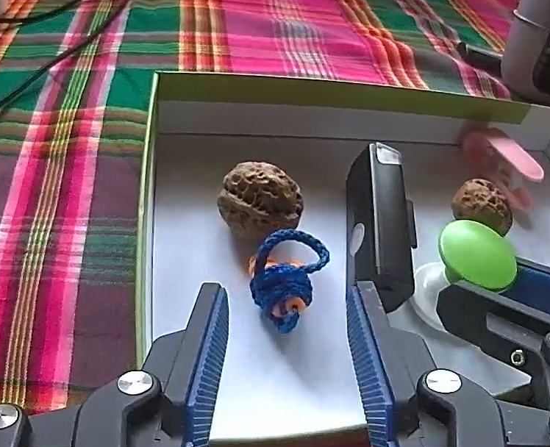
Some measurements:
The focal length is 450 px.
**From the camera, how far is pixel (151, 356), in centimeters?**
9.3 centimetres

**How far off is the white tray seen at (324, 93) from whoever took this picture, in centimeters?**
20.1 centimetres

**Is it the case that pixel (348, 184) is closer to the camera than pixel (231, 333)?**
No

**Is pixel (373, 256) nearer the camera than pixel (304, 61), or is it the reverse?**
Pixel (373, 256)

**What is the depth value of pixel (522, 4), in centimeters?**
25.8 centimetres

**Say the depth of pixel (265, 155). Answer in centimeters.**
20.8 centimetres

**Estimate how far the white tray seen at (324, 93) lies from pixel (373, 256) in the physical scene. Answer in centimeters.**
8.7 centimetres

**Please determine how far apart pixel (151, 356) and pixel (265, 155) are. Answer in centimeters.**
13.2 centimetres

